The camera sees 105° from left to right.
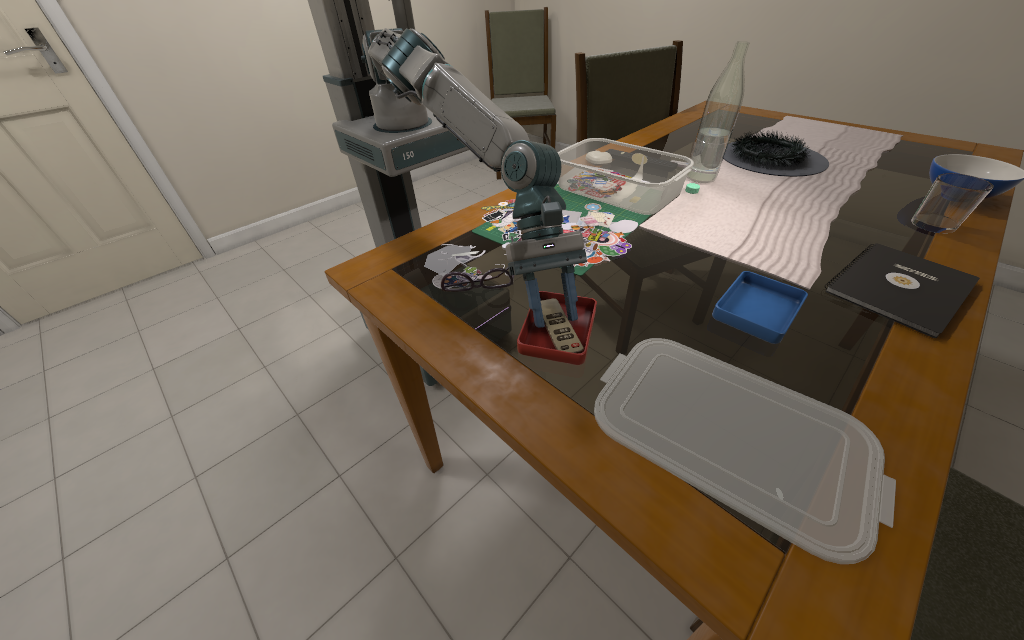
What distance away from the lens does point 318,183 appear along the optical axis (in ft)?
8.309

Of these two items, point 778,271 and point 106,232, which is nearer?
point 778,271

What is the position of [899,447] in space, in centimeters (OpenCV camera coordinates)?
(44.6, 14.7, 45.7)

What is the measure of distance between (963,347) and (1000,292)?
2006 mm

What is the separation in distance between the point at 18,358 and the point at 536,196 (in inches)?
98.04

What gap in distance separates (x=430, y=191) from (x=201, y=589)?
2.448 meters

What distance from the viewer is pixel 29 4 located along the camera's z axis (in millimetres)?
1506

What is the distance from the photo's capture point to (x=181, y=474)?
4.228 ft

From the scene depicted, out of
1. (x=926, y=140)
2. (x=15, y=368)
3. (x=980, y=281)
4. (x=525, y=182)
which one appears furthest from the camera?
(x=15, y=368)

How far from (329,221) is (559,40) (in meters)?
2.038

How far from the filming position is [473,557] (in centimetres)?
107.5

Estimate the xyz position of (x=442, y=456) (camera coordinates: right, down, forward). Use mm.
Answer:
(-228, 447, 1301)

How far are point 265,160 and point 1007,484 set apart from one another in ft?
11.066

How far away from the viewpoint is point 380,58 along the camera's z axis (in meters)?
0.796

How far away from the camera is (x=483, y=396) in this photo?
21.01 inches

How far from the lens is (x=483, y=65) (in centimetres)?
297.4

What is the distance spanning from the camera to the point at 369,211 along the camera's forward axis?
4.647ft

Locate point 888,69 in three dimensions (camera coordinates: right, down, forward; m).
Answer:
(1.670, -1.111, 1.762)

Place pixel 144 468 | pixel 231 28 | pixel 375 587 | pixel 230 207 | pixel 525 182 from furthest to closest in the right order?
pixel 230 207 > pixel 231 28 > pixel 144 468 > pixel 375 587 > pixel 525 182

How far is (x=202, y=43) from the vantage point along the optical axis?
1878mm

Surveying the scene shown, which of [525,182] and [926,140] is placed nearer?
[525,182]

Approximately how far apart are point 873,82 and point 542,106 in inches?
68.54

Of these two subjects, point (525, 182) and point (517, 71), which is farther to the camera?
point (517, 71)
